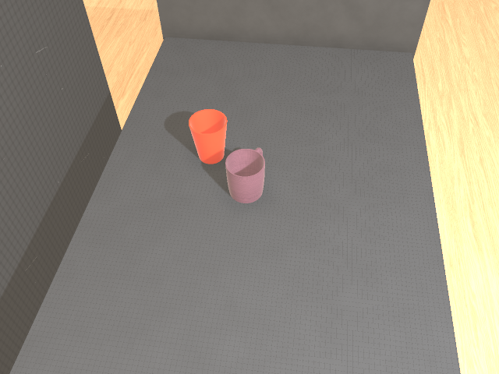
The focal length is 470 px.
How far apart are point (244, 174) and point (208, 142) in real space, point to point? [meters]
0.095 metres

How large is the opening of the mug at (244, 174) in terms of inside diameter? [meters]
0.068 metres

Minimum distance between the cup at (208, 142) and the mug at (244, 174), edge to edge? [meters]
0.049 metres

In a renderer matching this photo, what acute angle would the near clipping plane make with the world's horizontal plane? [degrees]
41°

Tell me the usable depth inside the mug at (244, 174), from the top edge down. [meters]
0.073 metres

